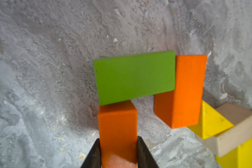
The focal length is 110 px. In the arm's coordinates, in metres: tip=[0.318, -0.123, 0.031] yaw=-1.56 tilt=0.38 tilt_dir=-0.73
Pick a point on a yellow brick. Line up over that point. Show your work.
Yellow brick: at (238, 157)
Going straight down, the gripper lands at: (118, 141)
Offset right in the picture ≈ 0.145 m
Offset up in the picture ≈ -0.041 m
Picture right, in the arm's axes = (cos(yaw), sin(yaw)) = (cos(-1.56), sin(-1.56)) = (0.011, -1.000)
Picture up, in the arm's axes = (-sin(yaw), cos(yaw)) = (1.000, 0.011)
Move = offset right · picture right + offset up · picture up = 0.145 · (0.011, -1.000) + (-0.041) · (1.000, 0.011) = (-0.039, -0.145) m
Target = tip + move = (0.318, -0.123) + (-0.039, -0.145) = (0.279, -0.268) m
Length of the move = √((-0.039)² + (-0.145)²) = 0.150 m
Lined up before moving (within 0.02 m)? 0.150 ≥ 0.02, so no
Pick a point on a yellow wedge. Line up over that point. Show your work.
Yellow wedge: at (209, 120)
Going straight down, the gripper lands at: (118, 141)
Offset right in the picture ≈ 0.086 m
Offset up in the picture ≈ 0.013 m
Picture right, in the arm's axes = (cos(yaw), sin(yaw)) = (cos(-1.56), sin(-1.56)) = (0.011, -1.000)
Picture up, in the arm's axes = (-sin(yaw), cos(yaw)) = (1.000, 0.011)
Move = offset right · picture right + offset up · picture up = 0.086 · (0.011, -1.000) + 0.013 · (1.000, 0.011) = (0.014, -0.086) m
Target = tip + move = (0.318, -0.123) + (0.014, -0.086) = (0.332, -0.209) m
Length of the move = √(0.014² + (-0.086)²) = 0.087 m
Lined up before moving (within 0.02 m)? 0.087 ≥ 0.02, so no
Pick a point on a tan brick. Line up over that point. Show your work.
Tan brick: at (234, 128)
Going straight down, the gripper lands at: (118, 141)
Offset right in the picture ≈ 0.123 m
Offset up in the picture ≈ 0.000 m
Picture right, in the arm's axes = (cos(yaw), sin(yaw)) = (cos(-1.56), sin(-1.56)) = (0.011, -1.000)
Picture up, in the arm's axes = (-sin(yaw), cos(yaw)) = (1.000, 0.011)
Move = offset right · picture right + offset up · picture up = 0.123 · (0.011, -1.000) + 0.000 · (1.000, 0.011) = (0.001, -0.123) m
Target = tip + move = (0.318, -0.123) + (0.001, -0.123) = (0.319, -0.246) m
Length of the move = √(0.001² + (-0.123)²) = 0.123 m
Lined up before moving (within 0.02 m)? 0.123 ≥ 0.02, so no
